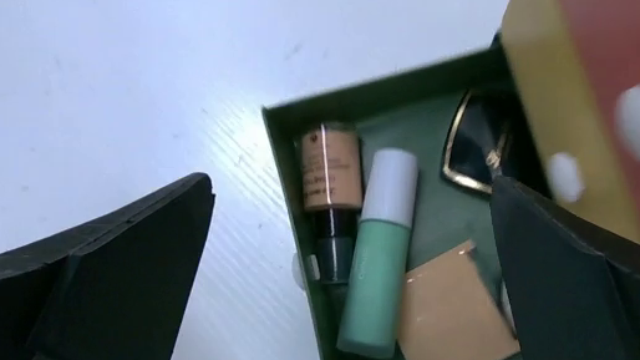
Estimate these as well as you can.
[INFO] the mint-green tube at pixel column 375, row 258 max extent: 11.4 cm.
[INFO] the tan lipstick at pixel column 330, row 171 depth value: 29.4 cm.
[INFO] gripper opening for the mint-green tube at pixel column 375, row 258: 3.0 cm.
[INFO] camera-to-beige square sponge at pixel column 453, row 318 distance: 28.7 cm.
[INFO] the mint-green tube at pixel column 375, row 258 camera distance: 27.4 cm.
